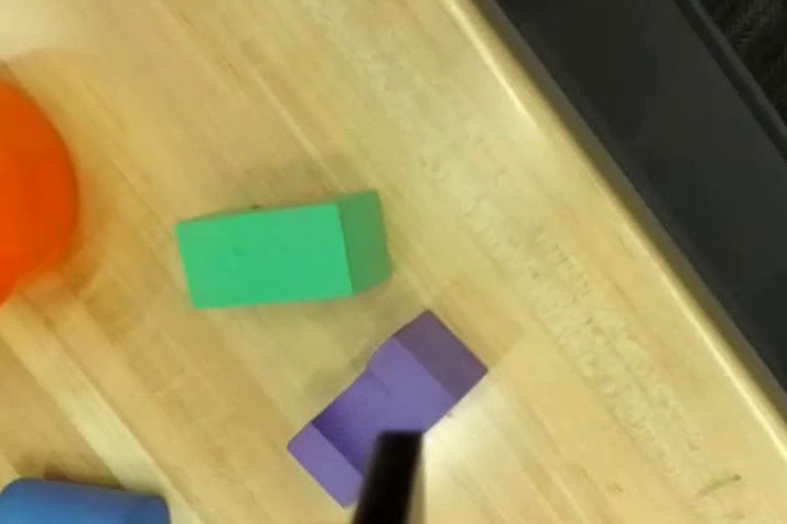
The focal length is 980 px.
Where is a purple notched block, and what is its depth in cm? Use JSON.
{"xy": [423, 374], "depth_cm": 37.8}
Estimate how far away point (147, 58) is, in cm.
42.1
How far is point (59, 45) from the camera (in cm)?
43.3
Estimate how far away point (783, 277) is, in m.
1.38
